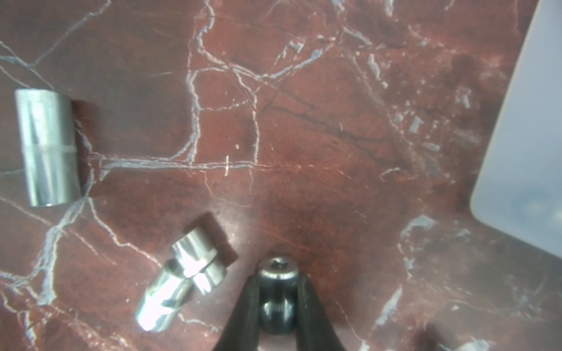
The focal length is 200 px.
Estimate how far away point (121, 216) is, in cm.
10.1
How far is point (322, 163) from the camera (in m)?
0.10
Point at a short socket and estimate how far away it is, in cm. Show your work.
Pixel: (162, 300)
Opposite edges: (148, 287), (180, 308)
Span in pixels = sqrt((180 - 148)**2 + (308 - 287)**2) = 38 px
True span ~ 1.7 cm
Distance from the camera = focal length * true span / span in pixels = 200 * 1.7 / 38 = 8.9 cm
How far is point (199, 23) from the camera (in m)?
0.09
